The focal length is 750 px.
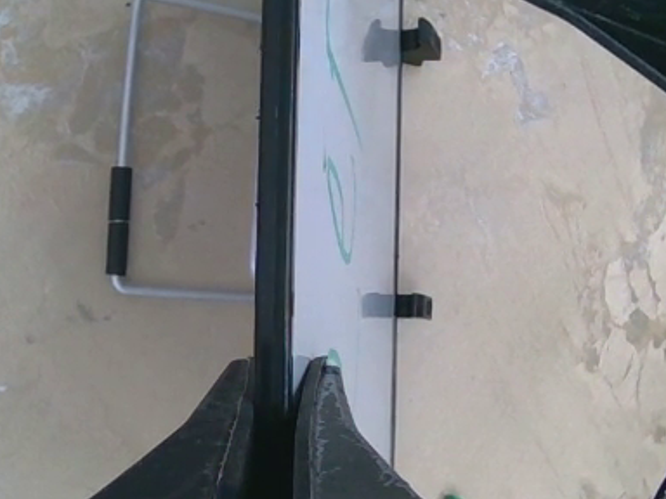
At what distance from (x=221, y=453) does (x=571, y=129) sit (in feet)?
1.46

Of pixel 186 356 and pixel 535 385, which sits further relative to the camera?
pixel 535 385

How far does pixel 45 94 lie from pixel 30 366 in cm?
13.2

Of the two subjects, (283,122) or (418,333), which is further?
(418,333)

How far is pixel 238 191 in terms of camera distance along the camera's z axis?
0.40 metres

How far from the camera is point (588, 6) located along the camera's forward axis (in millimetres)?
163

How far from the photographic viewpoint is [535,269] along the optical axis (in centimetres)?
47.5

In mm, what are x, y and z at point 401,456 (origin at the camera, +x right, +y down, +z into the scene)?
(40, 120, 431)

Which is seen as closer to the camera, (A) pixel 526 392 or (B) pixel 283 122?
(B) pixel 283 122

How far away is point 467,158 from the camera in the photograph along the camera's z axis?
458mm

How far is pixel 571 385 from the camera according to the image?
1.587 feet

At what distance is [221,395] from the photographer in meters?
0.12

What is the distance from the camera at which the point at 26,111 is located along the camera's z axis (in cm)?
35.6

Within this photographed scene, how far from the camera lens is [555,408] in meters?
0.48

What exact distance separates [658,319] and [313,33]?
45.7cm

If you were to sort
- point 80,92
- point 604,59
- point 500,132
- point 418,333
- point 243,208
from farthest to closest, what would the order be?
point 604,59
point 500,132
point 418,333
point 243,208
point 80,92

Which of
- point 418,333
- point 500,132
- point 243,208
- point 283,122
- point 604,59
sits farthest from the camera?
point 604,59

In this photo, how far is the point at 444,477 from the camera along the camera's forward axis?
0.44m

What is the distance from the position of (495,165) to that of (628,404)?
18.9 cm

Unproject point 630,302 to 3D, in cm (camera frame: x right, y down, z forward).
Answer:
(20.2, 3.6, 50.7)

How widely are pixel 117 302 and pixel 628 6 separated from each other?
0.922 ft

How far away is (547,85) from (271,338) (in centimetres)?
41.5

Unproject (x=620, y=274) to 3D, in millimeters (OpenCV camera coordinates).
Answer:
(194, 17, 505)
